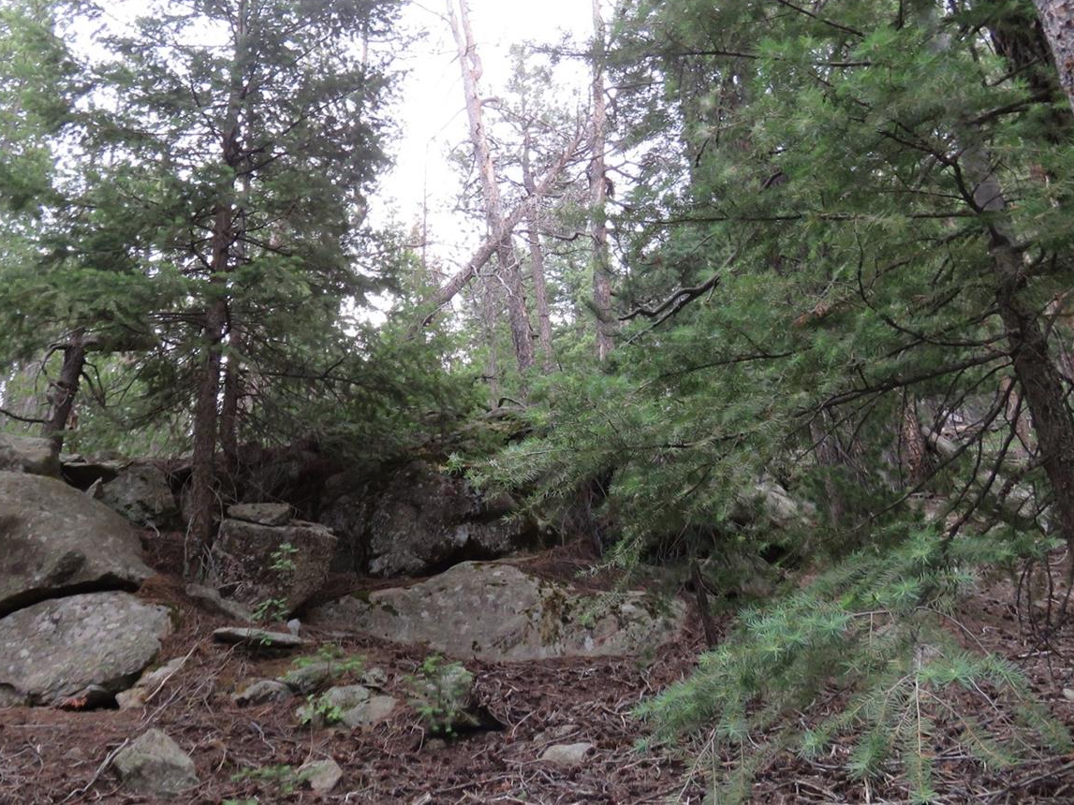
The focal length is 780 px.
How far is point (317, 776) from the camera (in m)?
4.90
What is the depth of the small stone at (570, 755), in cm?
527.0
